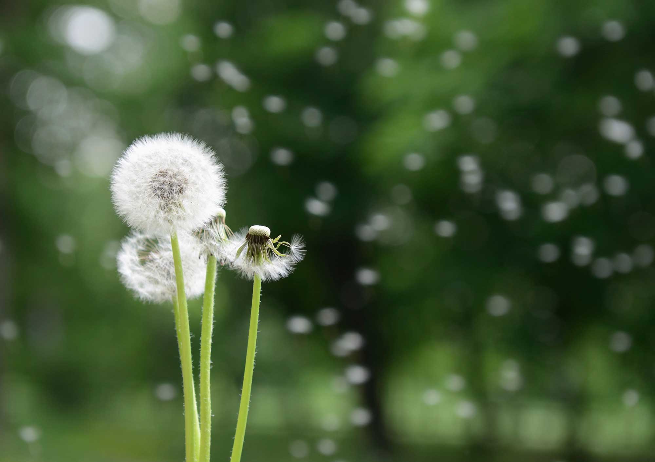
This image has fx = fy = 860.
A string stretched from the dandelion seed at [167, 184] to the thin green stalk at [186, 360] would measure 0.07 m.
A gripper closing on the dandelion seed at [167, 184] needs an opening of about 0.05 m.
